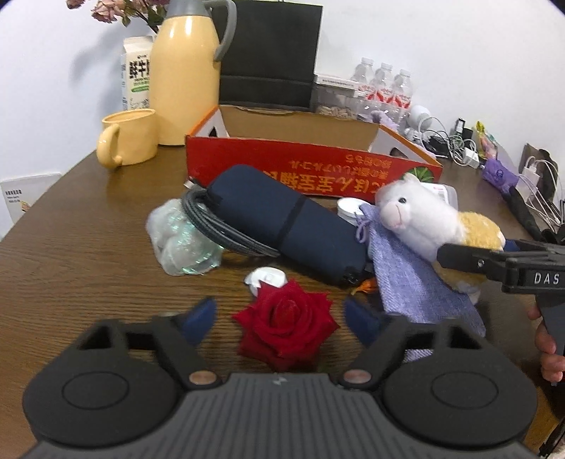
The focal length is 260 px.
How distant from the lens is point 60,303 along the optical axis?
0.150 metres

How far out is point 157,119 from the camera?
1.331ft

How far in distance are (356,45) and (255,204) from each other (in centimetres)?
66.5

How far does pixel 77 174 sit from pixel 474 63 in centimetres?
114.2

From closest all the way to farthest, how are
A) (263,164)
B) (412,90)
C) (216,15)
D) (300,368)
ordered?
(300,368)
(263,164)
(216,15)
(412,90)

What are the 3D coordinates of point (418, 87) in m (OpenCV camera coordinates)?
(0.426, -0.461, 0.643)

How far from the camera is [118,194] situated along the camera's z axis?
0.288 meters

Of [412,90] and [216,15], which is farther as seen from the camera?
[412,90]

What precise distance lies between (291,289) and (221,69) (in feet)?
1.818

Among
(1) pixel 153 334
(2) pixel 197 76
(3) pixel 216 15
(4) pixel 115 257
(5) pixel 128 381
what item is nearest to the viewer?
(5) pixel 128 381

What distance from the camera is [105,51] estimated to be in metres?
0.479

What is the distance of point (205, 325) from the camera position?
0.385 ft

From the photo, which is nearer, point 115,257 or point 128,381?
point 128,381

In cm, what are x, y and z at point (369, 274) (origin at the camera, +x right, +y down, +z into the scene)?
(6.9, 3.0, 19.8)

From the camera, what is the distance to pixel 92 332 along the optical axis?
0.237 ft

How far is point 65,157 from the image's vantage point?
0.638m

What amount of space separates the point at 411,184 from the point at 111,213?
309 mm

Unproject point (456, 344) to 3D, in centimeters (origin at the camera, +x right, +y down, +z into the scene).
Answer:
(6.6, 4.1, 7.7)

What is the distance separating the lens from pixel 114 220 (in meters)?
0.243

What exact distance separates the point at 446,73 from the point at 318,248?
0.845m

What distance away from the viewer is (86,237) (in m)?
0.216

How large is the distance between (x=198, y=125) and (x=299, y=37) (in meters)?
0.371

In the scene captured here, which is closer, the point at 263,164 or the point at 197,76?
the point at 263,164
